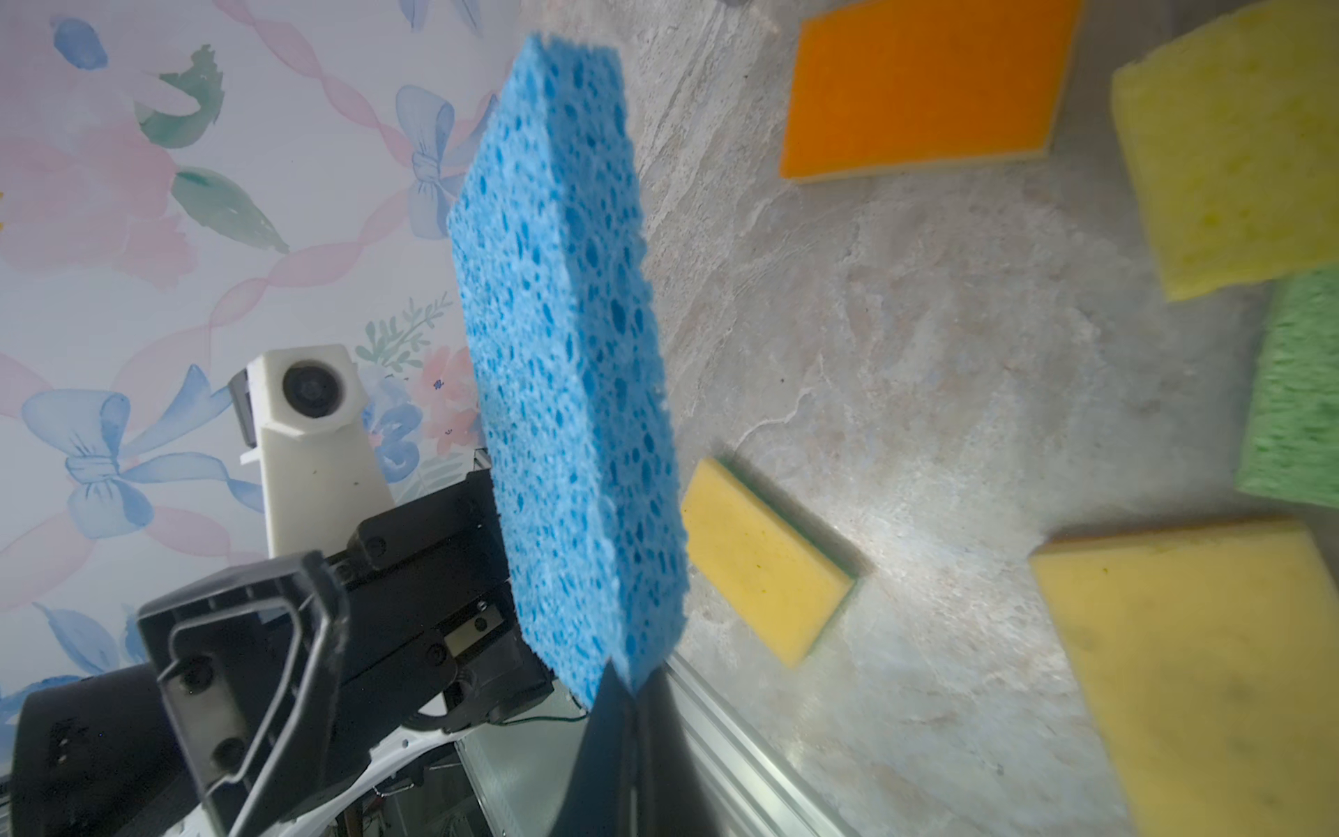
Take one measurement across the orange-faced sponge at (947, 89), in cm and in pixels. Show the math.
Physical span ≈ 11.4 cm
Edges: (792, 89), (1061, 89)
Span in the image = 1061 − 792 = 269 px
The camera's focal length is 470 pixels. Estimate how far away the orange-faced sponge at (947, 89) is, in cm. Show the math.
Distance from the camera = focal length × physical span ÷ span in the image = 470 × 11.4 ÷ 269 = 19.9 cm
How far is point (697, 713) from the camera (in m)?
0.377
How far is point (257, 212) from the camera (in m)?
0.445
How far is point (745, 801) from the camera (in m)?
0.343
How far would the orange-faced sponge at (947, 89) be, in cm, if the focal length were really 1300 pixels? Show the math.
Distance from the camera = focal length × physical span ÷ span in the image = 1300 × 11.4 ÷ 269 = 55.1 cm
